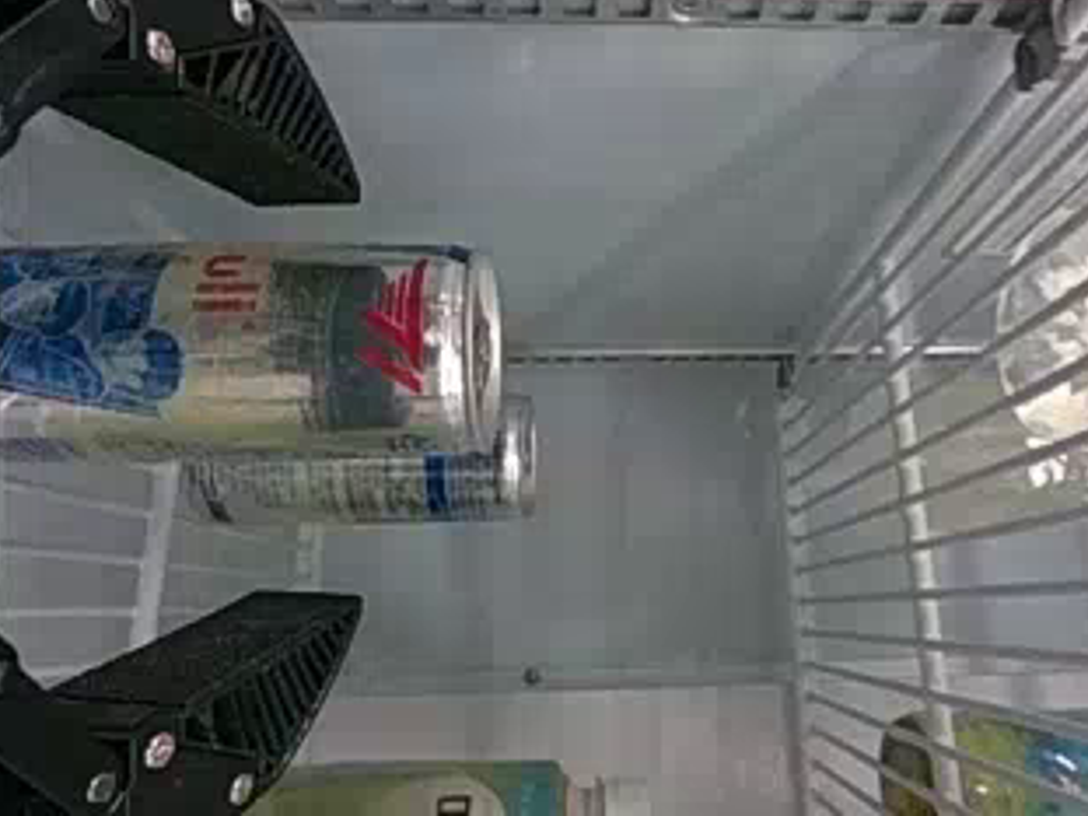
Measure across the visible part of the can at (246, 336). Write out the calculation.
Actual size ≈ 4.8 cm
Opposite edges: (246, 246), (246, 457)
Size in pixels = 457 − 246 = 211 px
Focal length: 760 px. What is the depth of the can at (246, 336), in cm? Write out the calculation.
Distance = focal length × actual size / size in pixels = 760 × 4.8 / 211 = 17.3 cm
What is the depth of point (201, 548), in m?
0.34
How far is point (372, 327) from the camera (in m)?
0.16
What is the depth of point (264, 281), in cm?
16.6
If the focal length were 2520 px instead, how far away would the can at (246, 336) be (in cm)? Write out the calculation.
Distance = focal length × actual size / size in pixels = 2520 × 4.8 / 211 = 57.3 cm
